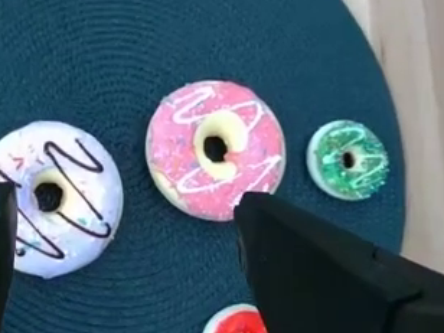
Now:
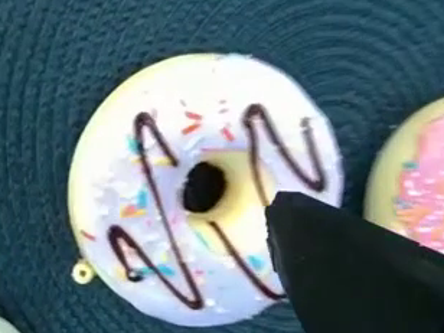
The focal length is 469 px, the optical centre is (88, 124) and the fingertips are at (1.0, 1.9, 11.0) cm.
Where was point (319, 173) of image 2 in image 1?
[96, 163]
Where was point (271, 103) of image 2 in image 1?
[55, 138]
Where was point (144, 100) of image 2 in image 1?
out of view
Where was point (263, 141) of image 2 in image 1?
[58, 158]
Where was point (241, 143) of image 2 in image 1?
[49, 163]
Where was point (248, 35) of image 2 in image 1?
[49, 109]
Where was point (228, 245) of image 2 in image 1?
[65, 218]
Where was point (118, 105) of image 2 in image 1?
out of view
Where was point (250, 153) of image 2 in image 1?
[56, 167]
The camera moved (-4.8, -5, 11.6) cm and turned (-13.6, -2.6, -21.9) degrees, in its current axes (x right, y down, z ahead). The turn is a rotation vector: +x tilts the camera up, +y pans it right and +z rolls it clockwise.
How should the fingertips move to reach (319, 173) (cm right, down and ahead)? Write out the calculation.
Same point in image 1: (96, 163)
Lens distortion: small
With the camera's turn undone = (96, 163) rotated by (13.6, 2.6, 21.9) degrees = (123, 58)
Parallax in x = 123 - 319 = -196 px
Pixels from centre = 123 - 88 = 35 px
Depth = (focal length × move right - pixels from centre × move ahead) / parallax = (469 × (-4.8) - 35 × 11.6) / (-196) = (-2251.2 - 406) / (-196) = -2657.2 / (-196) = 13.6 cm
Right of the camera = (x - centre x) × depth / focal length = (319 - 88) × 13.6 / 469 = 6.7 cm
Down from the camera = (y - centre y) × depth / focal length = (173 - 124) × 13.6 / 469 = 1.4 cm
Offset = (right, down, depth) - fingertips = (6.7, 1.4, 13.6) - (1.0, 1.9, 11.0) = (5.7, -0.5, 2.6) cm
Between the fingers? no
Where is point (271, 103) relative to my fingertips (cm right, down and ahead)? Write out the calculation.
Same point in image 1: (55, 138)
Lens distortion: small
With the camera's turn undone = (55, 138) rotated by (13.6, 2.6, 21.9) degrees = (94, 18)
Parallax in x = 94 - 271 = -177 px
Pixels from centre = 94 - 88 = 6 px
Depth = (focal length × move right - pixels from centre × move ahead) / parallax = (469 × (-4.8) - 6 × 11.6) / (-177) = (-2251.2 - 69.6) / (-177) = -2320.8 / (-177) = 13.1 cm
Right of the camera = (x - centre x) × depth / focal length = (271 - 88) × 13.1 / 469 = 5.1 cm
Down from the camera = (y - centre y) × depth / focal length = (103 - 124) × 13.1 / 469 = -0.6 cm
Offset = (right, down, depth) - fingertips = (5.1, -0.6, 13.1) - (1.0, 1.9, 11.0) = (4.1, -2.5, 2.1) cm
Between the fingers? no
